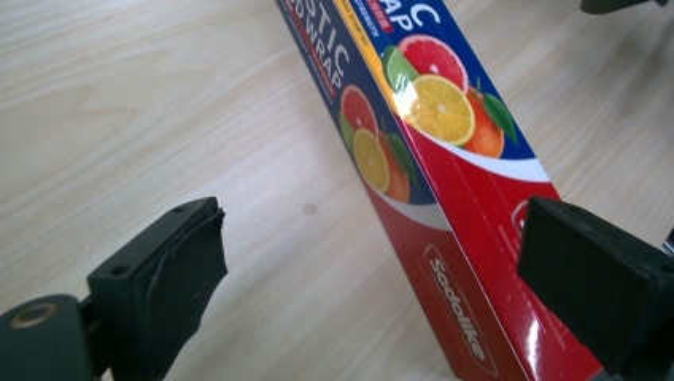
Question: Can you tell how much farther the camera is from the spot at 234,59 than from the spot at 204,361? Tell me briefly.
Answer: Roughly 45 millimeters farther from the camera.

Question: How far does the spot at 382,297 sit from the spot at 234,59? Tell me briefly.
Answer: About 142 millimeters, straight-line.

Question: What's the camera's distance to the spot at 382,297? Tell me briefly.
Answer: Approximately 160 millimeters.

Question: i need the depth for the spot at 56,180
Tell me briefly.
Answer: Around 143 millimeters.

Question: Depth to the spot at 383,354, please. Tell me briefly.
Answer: The depth is 152 millimeters.

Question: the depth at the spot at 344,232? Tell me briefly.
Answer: The camera is 166 millimeters from the spot at 344,232.

